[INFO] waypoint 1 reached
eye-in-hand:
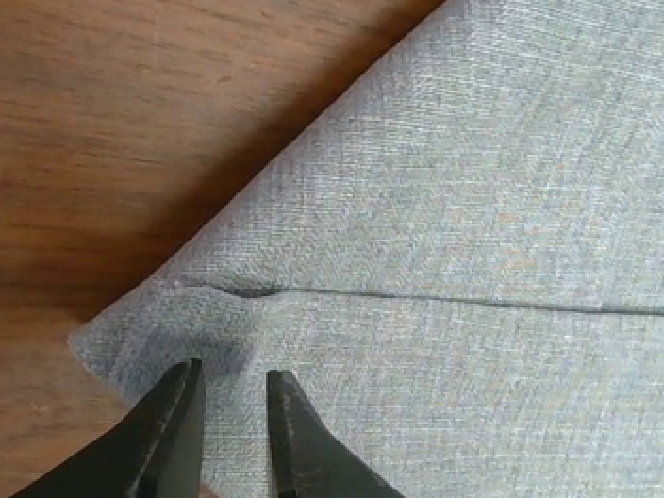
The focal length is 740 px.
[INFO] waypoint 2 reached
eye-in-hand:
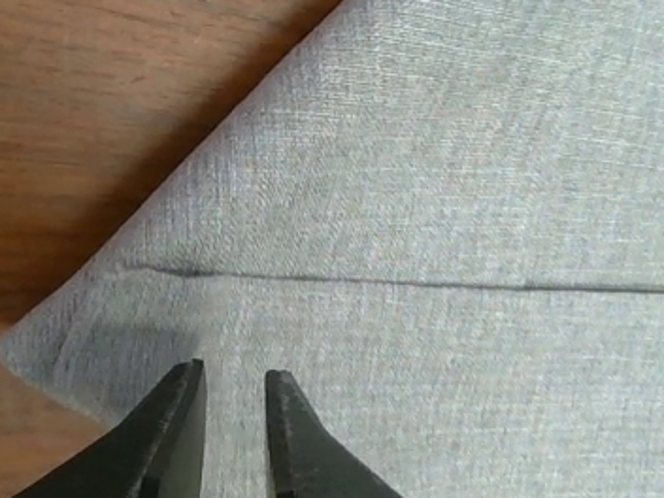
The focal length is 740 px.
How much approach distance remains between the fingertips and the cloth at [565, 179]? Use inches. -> about 3.4 inches
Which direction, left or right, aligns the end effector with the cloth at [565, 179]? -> right
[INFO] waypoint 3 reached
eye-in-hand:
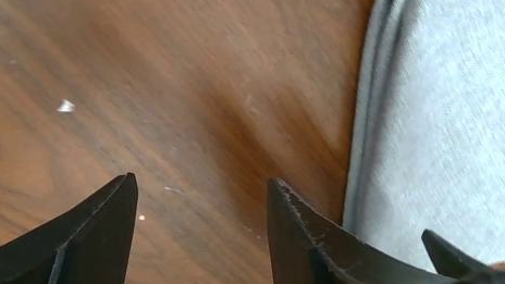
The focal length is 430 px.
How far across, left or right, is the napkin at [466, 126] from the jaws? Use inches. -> right by 7.4 inches
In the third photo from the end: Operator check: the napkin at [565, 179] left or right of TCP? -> right
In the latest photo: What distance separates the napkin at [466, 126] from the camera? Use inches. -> about 12.2 inches
